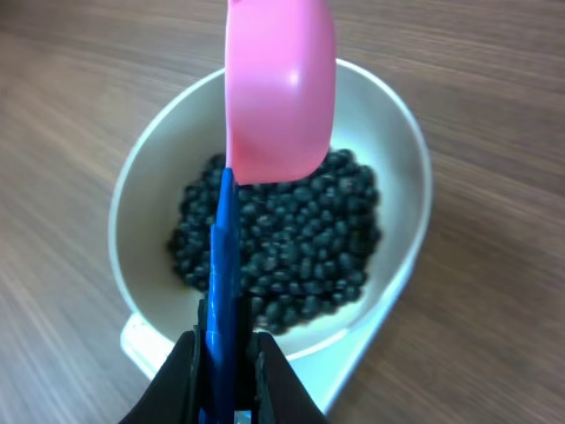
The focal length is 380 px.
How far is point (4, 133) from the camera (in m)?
0.514
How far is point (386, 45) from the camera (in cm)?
30.5
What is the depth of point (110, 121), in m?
0.423
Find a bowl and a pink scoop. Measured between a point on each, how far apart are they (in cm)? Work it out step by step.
Bowl: at (376, 127), depth: about 21.4 cm
Pink scoop: at (281, 30), depth: about 11.5 cm
Offset in the image plane: about 6.7 cm
Depth offset = 21.4 - 11.5 = 9.9 cm
Distance = sqrt(offset in the image plane^2 + depth offset^2) = sqrt(6.7^2 + 9.9^2) = 12.0 cm
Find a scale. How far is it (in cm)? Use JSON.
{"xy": [323, 369], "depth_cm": 22.0}
